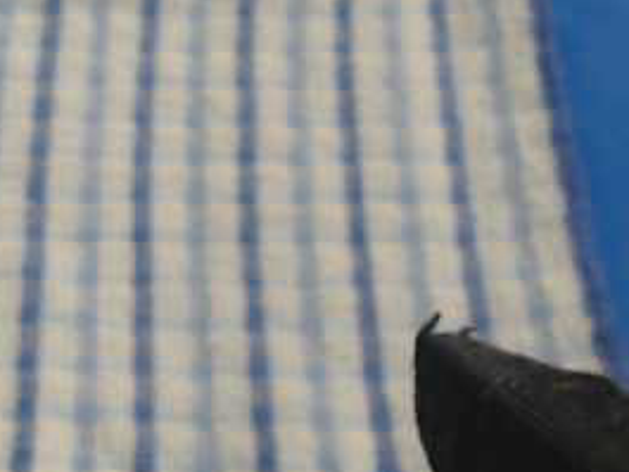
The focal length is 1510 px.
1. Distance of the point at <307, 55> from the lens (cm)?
40.3 cm
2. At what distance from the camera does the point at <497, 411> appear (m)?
0.136 m
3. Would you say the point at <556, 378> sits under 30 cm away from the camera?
yes
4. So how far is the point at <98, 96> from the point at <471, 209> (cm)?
9.8 cm
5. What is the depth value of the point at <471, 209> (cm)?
37.5 cm
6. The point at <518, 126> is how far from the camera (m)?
0.395 m
